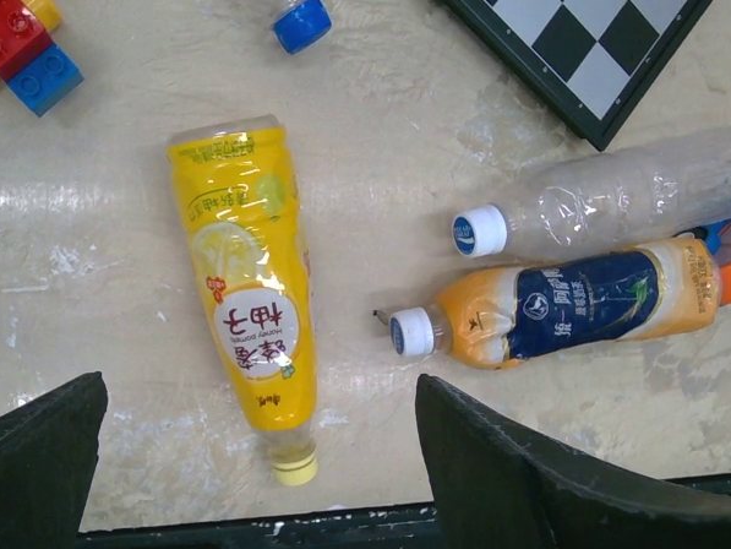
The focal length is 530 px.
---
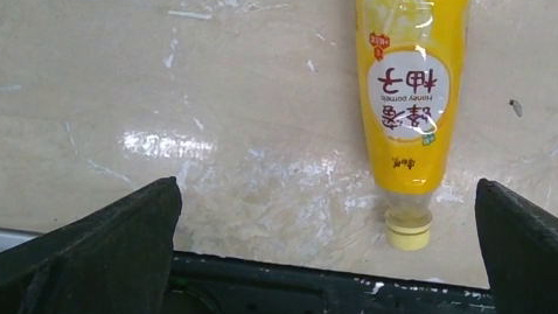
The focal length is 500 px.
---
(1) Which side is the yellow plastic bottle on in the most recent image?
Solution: right
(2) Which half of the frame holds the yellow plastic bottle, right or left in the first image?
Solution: left
